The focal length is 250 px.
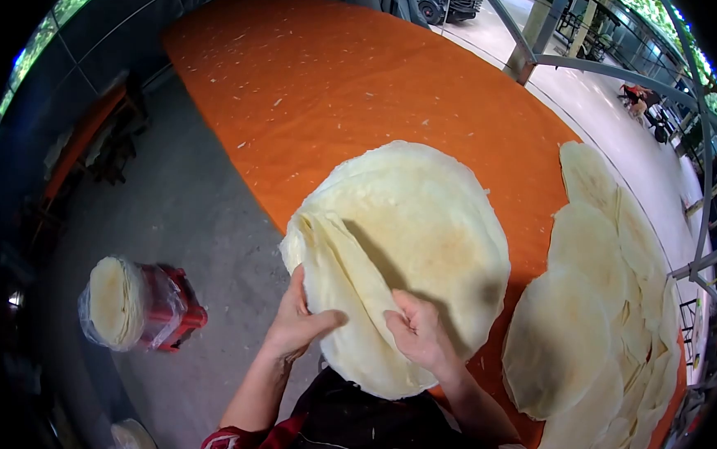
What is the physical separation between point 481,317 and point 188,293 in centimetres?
151.0

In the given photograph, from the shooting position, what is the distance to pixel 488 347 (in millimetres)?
435

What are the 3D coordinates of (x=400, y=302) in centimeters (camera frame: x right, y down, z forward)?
(4.8, 9.0, 27.7)

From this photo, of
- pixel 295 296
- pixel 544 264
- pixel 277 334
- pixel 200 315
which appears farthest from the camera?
pixel 200 315

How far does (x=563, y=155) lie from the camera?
0.618 metres

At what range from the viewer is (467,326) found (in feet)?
1.194

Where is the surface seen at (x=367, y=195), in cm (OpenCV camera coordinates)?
(1.6, -5.2, 44.9)

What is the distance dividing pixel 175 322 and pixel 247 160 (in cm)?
101.3

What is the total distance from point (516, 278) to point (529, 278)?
0.134 ft

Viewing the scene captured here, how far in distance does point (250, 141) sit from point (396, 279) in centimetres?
52.4

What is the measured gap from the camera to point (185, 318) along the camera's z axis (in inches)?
45.65

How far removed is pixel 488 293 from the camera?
38.0 cm

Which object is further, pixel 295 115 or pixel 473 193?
pixel 295 115

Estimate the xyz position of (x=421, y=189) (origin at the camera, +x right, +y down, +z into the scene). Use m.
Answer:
(0.116, -0.066, 0.455)

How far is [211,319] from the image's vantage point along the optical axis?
3.916ft

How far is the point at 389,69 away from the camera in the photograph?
727 mm

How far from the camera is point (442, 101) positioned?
2.223 feet

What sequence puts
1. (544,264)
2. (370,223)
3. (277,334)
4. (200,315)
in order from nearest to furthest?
(277,334), (370,223), (544,264), (200,315)

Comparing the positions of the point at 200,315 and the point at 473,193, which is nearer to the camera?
the point at 473,193

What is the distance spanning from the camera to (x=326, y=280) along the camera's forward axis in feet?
0.940

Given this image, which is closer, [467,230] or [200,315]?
[467,230]

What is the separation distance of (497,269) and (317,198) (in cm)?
35.0

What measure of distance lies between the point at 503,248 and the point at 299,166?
47.9cm
